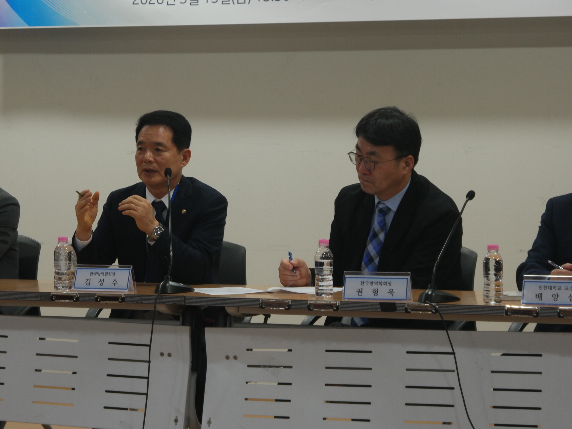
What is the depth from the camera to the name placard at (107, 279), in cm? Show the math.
Edges: (74, 281), (134, 280)
Real span across the view ≈ 19.1 cm
Span in the image = √((134 - 74)² + (281 - 280)²) = 60 px
Focal length ≈ 2100 px
Depth = focal length × real span / span in the image = 2100 × 19.1 / 60 = 668.5 cm
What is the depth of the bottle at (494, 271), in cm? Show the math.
Edges: (493, 244), (492, 304)
Real span across the view ≈ 17.3 cm
Span in the image = √((493 - 492)² + (304 - 244)²) = 60 px
Depth = focal length × real span / span in the image = 2100 × 17.3 / 60 = 605.5 cm
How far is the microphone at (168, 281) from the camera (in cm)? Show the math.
Edges: (166, 167), (188, 291)
Real span across the view ≈ 40.3 cm
Span in the image = √((188 - 166)² + (291 - 167)²) = 126 px
Depth = focal length × real span / span in the image = 2100 × 40.3 / 126 = 671.7 cm
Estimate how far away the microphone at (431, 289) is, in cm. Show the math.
Edges: (474, 192), (425, 303)
Real span across the view ≈ 36.5 cm
Span in the image = √((474 - 425)² + (303 - 192)²) = 121 px
Depth = focal length × real span / span in the image = 2100 × 36.5 / 121 = 633.5 cm
